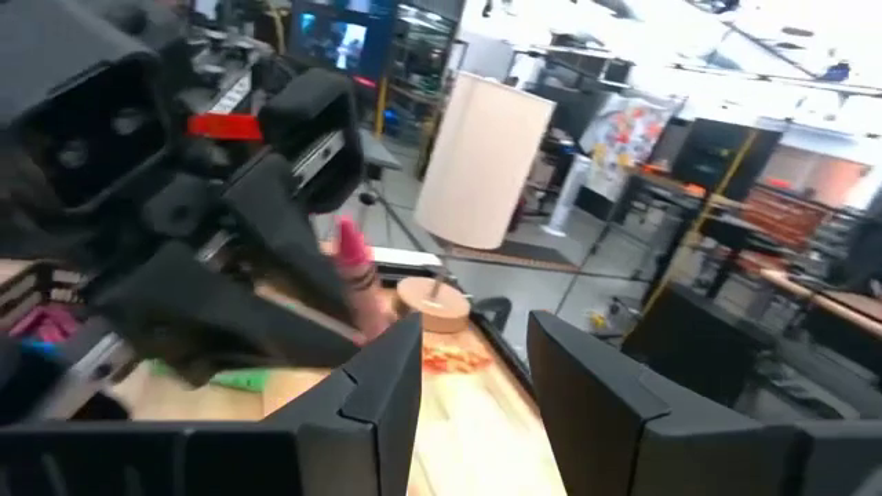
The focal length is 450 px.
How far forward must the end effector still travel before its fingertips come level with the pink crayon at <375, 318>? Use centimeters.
1.9 cm
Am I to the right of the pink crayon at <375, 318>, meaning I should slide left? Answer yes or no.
Yes
